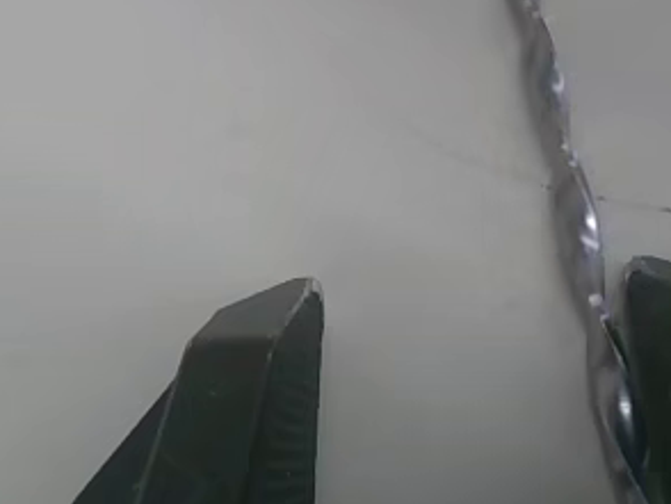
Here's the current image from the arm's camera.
Say the depth of the shaft @ 544,80. Reply in plain English. Answer: It's 4.2in away.
2in: is the point at 354,210 farther than that from the camera? Answer: Yes.
distance camera the point at 560,384
Reply in plain English. Answer: I'd estimate 3.6in.
